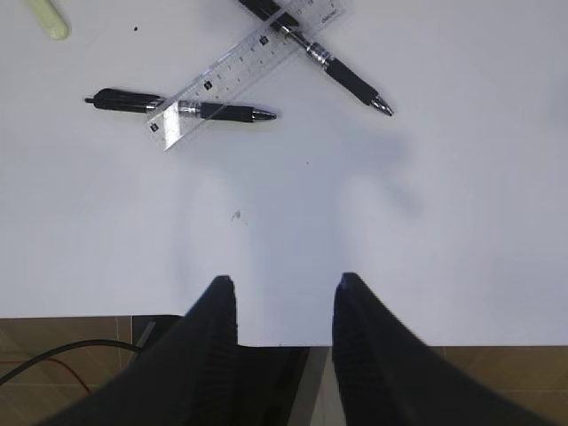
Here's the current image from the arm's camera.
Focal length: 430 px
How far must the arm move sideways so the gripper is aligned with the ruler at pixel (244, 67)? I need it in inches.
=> 0.8 to the left
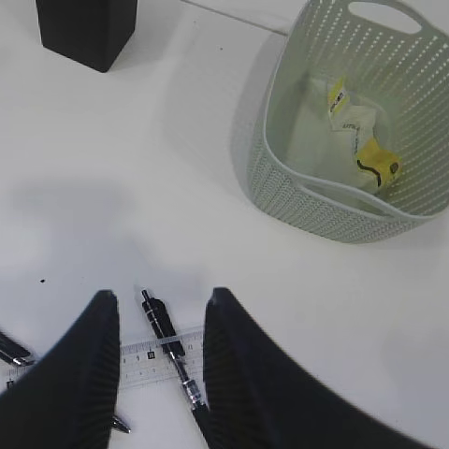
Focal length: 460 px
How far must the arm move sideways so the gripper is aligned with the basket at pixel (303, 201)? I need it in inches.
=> 4.5 to the right
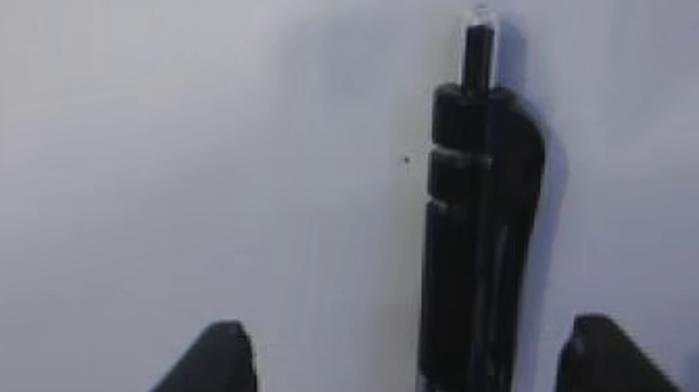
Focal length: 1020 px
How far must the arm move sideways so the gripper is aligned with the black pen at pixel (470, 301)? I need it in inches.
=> 0.4 to the right
